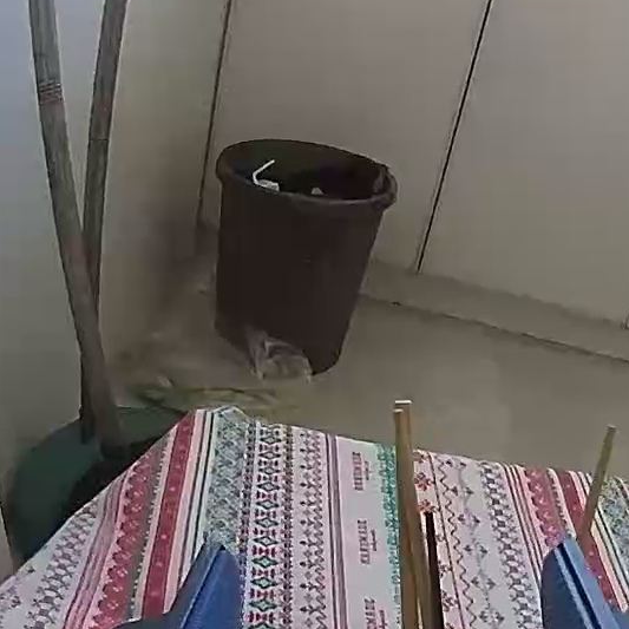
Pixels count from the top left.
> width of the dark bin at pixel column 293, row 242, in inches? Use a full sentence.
The span of the dark bin at pixel column 293, row 242 from edge to edge is 8.3 inches.
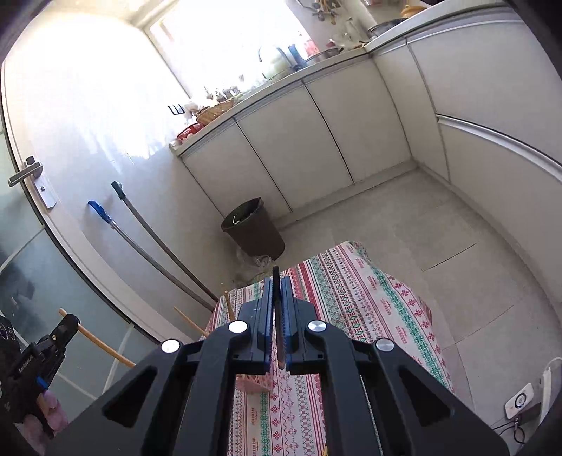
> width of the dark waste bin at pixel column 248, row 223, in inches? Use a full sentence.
The span of the dark waste bin at pixel column 248, row 223 from edge to edge is 8.4 inches.
